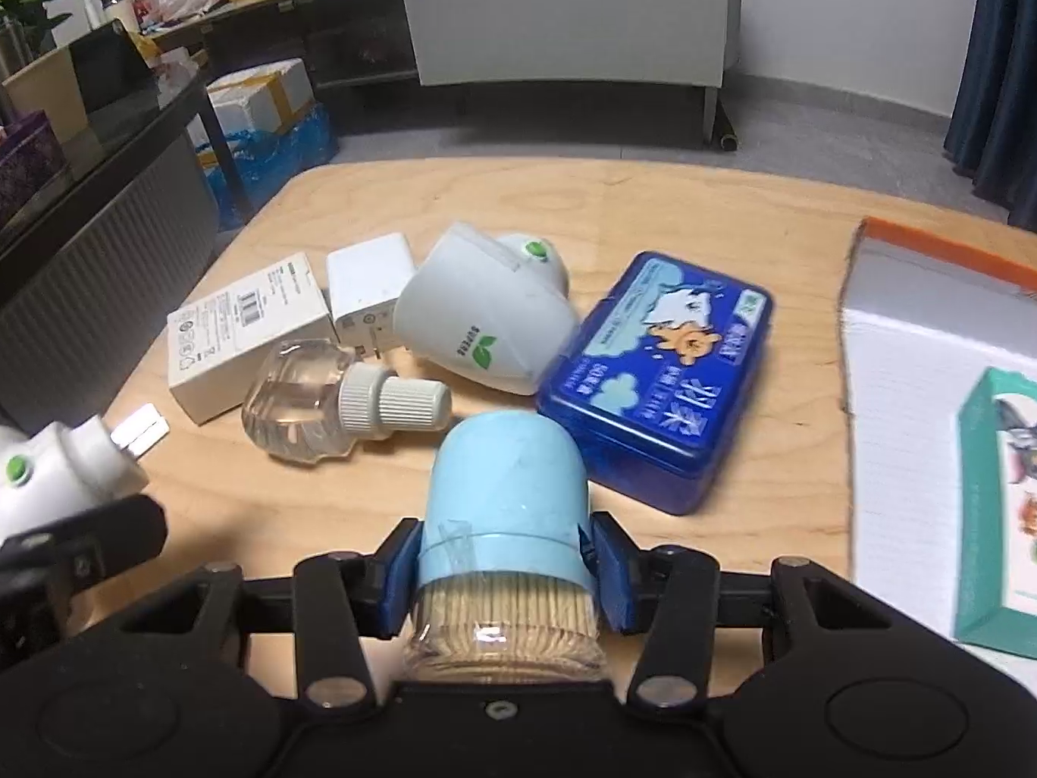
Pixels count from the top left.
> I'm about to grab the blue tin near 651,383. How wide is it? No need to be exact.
About 6 centimeters.
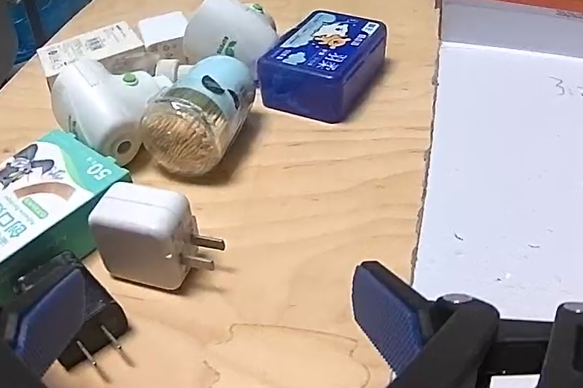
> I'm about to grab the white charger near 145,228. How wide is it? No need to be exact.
About 5 centimeters.
